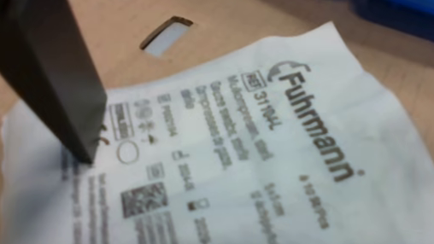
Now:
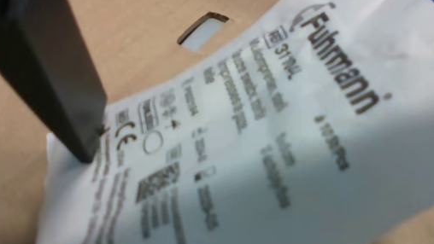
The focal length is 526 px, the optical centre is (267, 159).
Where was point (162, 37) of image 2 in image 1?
[125, 42]
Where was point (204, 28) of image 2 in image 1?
[168, 32]
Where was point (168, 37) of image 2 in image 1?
[131, 42]
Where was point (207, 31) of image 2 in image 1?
[171, 36]
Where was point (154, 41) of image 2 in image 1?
[116, 46]
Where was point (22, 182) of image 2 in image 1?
out of view
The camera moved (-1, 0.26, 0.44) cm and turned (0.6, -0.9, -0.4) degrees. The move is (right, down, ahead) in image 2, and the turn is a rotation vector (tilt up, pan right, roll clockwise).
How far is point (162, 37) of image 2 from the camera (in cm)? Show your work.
Same point in image 1: (125, 42)
Lens distortion: small
With the camera's turn undone = (125, 42) rotated by (-0.6, 0.9, 0.4) degrees = (135, 47)
Parallax in x = 135 - 162 = -27 px
Pixels from centre = 135 - 267 = -132 px
Depth = (focal length × move right - pixels from centre × move ahead) / parallax = (526 × (-1) - (-132) × 0.44) / (-27) = (-526 - (-58.08)) / (-27) = -467.92 / (-27) = 17.3 cm
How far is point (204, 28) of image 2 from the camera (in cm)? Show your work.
Same point in image 1: (168, 32)
Lens distortion: small
With the camera's turn undone = (168, 32) rotated by (-0.6, 0.9, 0.4) degrees = (178, 38)
Parallax in x = 178 - 204 = -26 px
Pixels from centre = 178 - 267 = -89 px
Depth = (focal length × move right - pixels from centre × move ahead) / parallax = (526 × (-1) - (-89) × 0.44) / (-26) = (-526 - (-39.16)) / (-26) = -486.84 / (-26) = 18.7 cm
